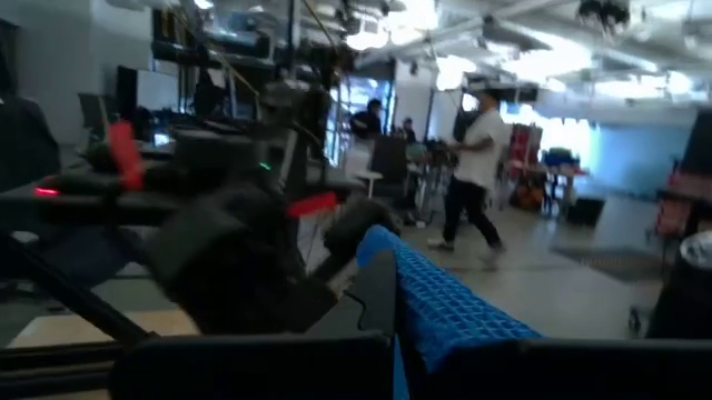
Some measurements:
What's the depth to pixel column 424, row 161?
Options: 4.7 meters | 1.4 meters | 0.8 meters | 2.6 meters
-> 4.7 meters
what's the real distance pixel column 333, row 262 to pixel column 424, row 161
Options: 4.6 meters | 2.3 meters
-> 4.6 meters
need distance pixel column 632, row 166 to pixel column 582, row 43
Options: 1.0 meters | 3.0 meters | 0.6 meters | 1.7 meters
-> 1.7 meters
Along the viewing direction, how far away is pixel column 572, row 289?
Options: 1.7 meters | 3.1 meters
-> 3.1 meters
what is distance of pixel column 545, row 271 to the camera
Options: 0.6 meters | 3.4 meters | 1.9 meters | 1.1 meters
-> 3.4 meters
